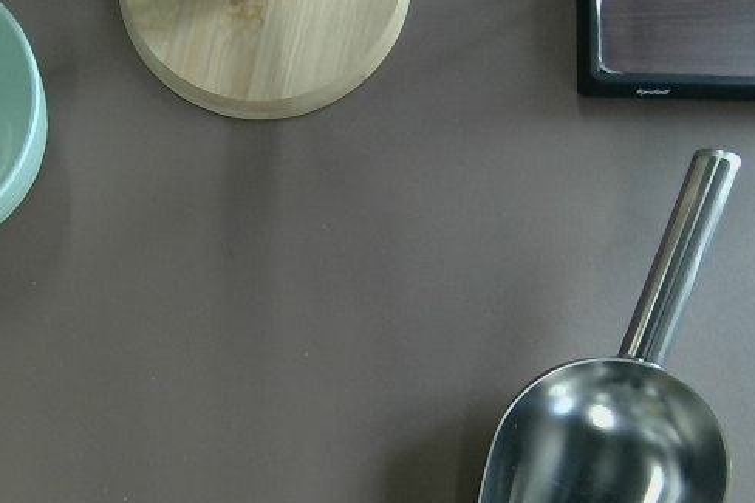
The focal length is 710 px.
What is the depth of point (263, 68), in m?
0.355
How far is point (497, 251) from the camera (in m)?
0.352
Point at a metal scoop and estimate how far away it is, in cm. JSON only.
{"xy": [607, 474], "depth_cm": 31.6}
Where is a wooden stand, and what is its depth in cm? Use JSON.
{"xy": [252, 44], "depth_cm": 35.7}
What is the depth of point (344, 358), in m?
0.347
